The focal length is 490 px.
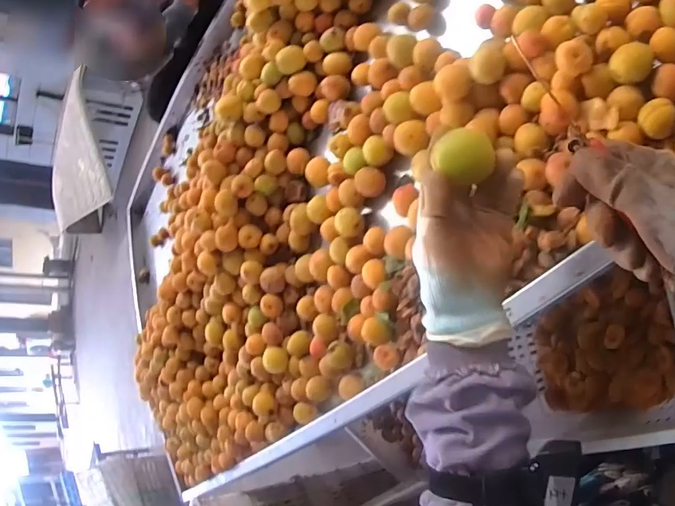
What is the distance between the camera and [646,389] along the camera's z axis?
59.3 centimetres

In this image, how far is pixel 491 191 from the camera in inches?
14.77

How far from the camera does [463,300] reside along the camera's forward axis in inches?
13.42

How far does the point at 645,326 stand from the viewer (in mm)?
605

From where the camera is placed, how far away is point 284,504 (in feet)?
3.341

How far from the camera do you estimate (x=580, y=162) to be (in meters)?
0.242

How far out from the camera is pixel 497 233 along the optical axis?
0.368m

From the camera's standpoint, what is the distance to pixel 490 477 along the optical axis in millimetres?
315
